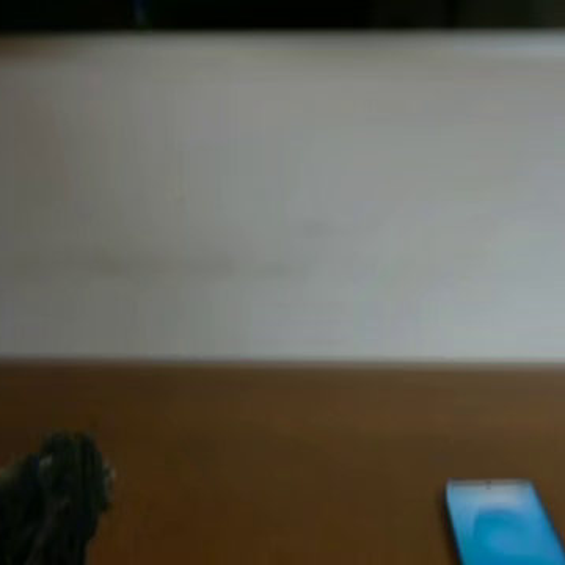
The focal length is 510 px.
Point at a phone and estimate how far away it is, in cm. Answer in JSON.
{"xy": [504, 534], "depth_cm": 37.6}
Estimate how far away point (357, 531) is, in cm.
38.9
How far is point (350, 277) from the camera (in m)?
0.622
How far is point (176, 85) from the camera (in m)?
0.557
